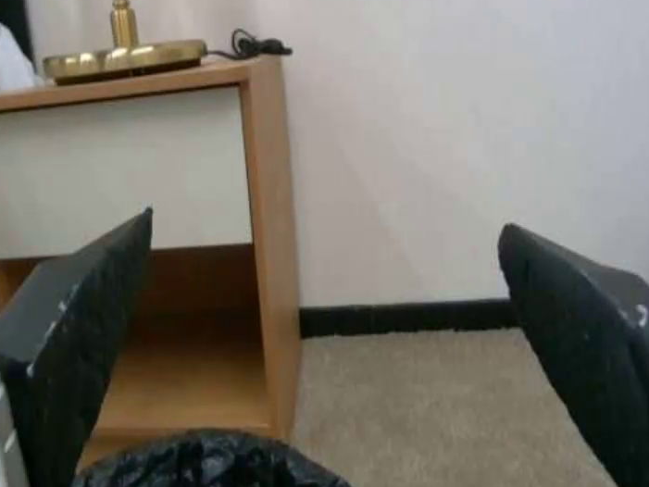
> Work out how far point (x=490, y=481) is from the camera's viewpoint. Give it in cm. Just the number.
64.4
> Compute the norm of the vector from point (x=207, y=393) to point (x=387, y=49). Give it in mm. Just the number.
536
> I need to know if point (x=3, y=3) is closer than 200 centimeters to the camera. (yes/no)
yes
